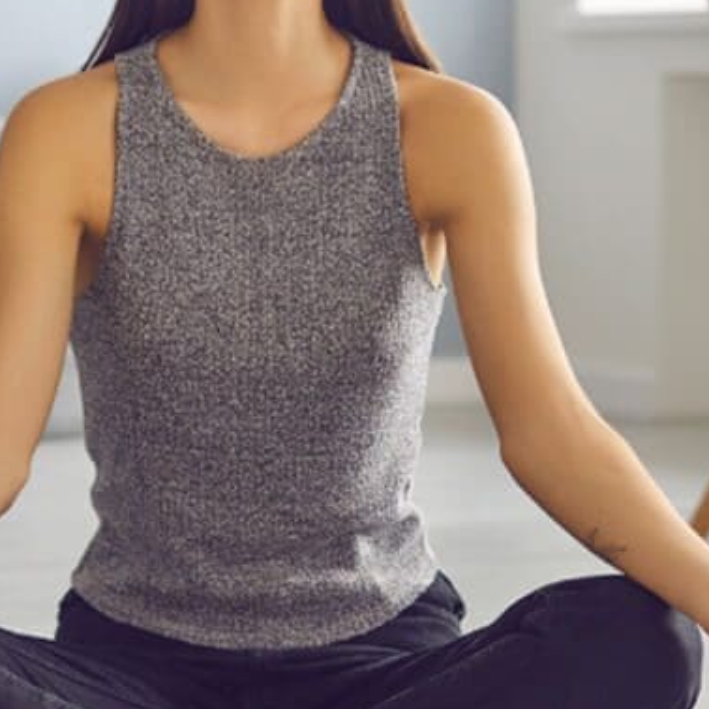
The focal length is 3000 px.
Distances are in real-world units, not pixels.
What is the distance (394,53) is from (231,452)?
1.04 ft

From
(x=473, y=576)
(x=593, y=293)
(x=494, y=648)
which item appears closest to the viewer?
(x=494, y=648)

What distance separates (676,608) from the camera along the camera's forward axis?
1.81 metres

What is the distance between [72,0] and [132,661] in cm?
362

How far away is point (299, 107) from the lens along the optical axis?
2000 mm

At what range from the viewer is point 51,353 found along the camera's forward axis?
6.31ft

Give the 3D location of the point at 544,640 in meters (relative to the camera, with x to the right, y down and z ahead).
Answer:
(0.11, 0.17, 1.82)

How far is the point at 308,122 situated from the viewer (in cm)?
199

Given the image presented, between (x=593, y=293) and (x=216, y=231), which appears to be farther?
(x=593, y=293)

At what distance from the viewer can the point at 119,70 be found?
2.01 metres

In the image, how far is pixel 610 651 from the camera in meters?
1.81

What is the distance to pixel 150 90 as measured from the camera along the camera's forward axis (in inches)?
78.6

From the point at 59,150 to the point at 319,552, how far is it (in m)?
0.31

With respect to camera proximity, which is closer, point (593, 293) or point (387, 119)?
point (387, 119)

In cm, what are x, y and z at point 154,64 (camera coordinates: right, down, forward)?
(-13, -20, 202)

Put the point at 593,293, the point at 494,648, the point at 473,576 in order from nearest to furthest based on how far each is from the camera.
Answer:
the point at 494,648
the point at 473,576
the point at 593,293

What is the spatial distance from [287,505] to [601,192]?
369 cm

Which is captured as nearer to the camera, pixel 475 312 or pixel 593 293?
pixel 475 312

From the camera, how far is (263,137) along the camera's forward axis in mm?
1989

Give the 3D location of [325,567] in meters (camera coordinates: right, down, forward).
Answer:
(-0.02, 0.14, 1.96)

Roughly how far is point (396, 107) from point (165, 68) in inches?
6.3

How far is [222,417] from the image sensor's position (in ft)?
6.37

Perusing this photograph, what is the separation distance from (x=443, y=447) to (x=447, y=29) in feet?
3.64
